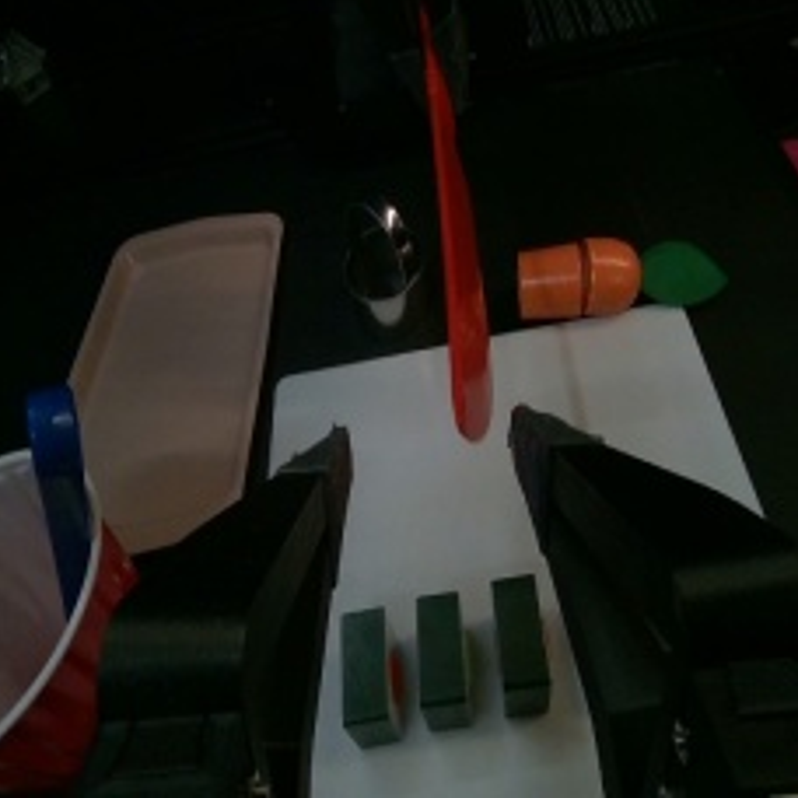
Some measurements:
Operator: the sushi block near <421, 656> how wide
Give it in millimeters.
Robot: About 19 millimeters.
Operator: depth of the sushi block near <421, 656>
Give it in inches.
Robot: About 8.9 inches.
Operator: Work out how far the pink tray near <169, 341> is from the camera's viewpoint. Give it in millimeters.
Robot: About 392 millimeters.
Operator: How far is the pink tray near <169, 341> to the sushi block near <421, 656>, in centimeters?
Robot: About 26.8 centimeters.
